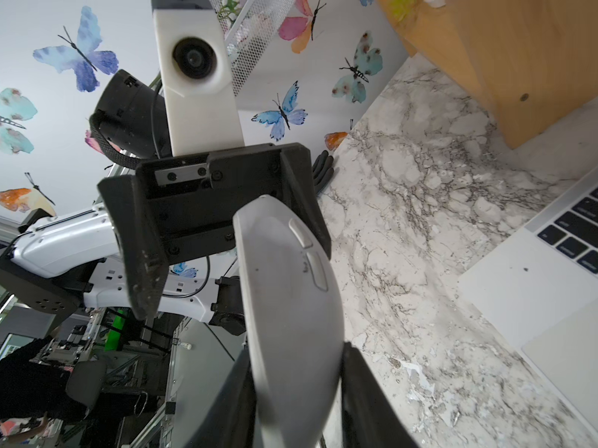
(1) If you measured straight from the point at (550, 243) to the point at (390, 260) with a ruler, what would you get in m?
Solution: 0.183
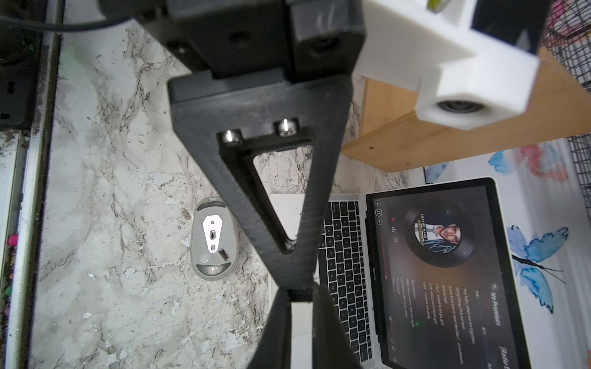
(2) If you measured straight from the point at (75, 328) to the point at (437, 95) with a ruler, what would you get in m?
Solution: 0.407
